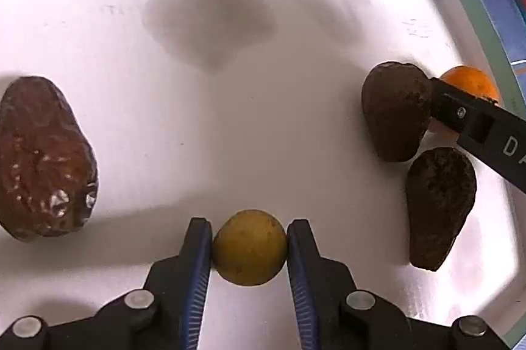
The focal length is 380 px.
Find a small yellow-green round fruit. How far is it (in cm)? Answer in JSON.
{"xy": [249, 248], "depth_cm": 11.1}
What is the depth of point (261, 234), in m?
0.113
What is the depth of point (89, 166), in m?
0.106
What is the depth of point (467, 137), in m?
0.111
